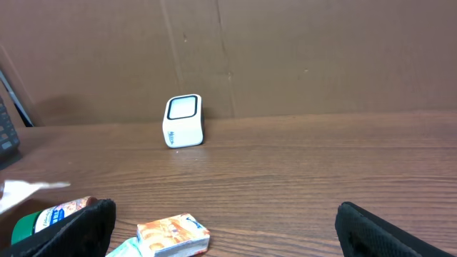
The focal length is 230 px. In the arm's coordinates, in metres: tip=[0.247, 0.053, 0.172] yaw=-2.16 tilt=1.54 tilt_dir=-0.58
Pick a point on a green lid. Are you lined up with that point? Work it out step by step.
Green lid: pixel (24, 228)
Spot straight below the gripper: below the picture
Gap right in the picture ≈ -0.267 m
Gap up in the picture ≈ 0.124 m
Picture right, in the arm's axes = (cos(yaw), sin(yaw)) = (cos(-2.16), sin(-2.16)) = (-0.556, -0.831)
Picture up, in the arm's axes = (-sin(yaw), cos(yaw)) = (0.831, -0.556)
Move = gap right × picture right + gap up × picture up = -0.267 × (-0.556, -0.831) + 0.124 × (0.831, -0.556) = (0.251, 0.153) m
Target = tip + move = (0.247, 0.053) + (0.251, 0.153) = (0.498, 0.206) m
Length of the move = √(0.251² + 0.153²) = 0.294 m
Lined up (within 0.02 m)? 0.294 ≥ 0.02, so no
